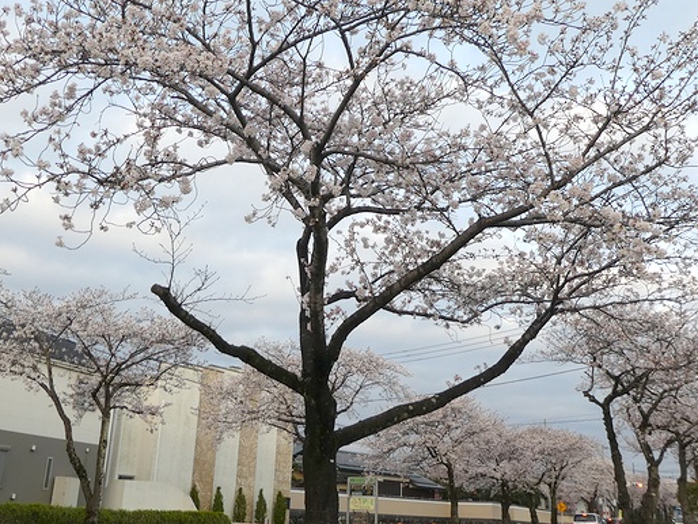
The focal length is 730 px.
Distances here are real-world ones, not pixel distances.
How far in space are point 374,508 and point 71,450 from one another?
18552 mm

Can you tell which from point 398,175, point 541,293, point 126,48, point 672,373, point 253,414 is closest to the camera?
point 126,48

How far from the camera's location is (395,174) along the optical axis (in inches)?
347

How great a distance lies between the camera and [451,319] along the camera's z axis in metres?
10.1

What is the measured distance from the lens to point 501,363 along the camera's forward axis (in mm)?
9224

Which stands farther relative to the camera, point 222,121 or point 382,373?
point 382,373

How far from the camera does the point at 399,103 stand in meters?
8.98

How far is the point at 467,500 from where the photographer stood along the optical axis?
6452cm

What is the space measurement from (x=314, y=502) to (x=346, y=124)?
14.4ft

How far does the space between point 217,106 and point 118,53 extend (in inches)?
53.2

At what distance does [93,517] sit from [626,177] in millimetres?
14692

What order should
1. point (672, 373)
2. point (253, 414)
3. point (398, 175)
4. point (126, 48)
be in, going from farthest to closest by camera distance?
point (253, 414)
point (672, 373)
point (398, 175)
point (126, 48)

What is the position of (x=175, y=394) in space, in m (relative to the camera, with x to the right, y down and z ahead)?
(-7.65, 5.80, 32.26)

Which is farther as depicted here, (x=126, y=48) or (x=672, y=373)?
(x=672, y=373)

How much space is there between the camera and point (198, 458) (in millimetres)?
33075

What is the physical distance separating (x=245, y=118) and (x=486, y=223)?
9.89 feet

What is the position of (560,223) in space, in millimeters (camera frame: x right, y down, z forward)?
(2510, -475, 8878)

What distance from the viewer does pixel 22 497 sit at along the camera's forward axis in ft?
86.4

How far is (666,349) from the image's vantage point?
603 inches

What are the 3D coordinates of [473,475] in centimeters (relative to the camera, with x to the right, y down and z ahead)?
(742, 1281, 4572)

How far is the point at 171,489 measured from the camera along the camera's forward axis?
29827 mm

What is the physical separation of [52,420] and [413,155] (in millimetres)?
23972

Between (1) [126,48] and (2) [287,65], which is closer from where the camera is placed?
(1) [126,48]
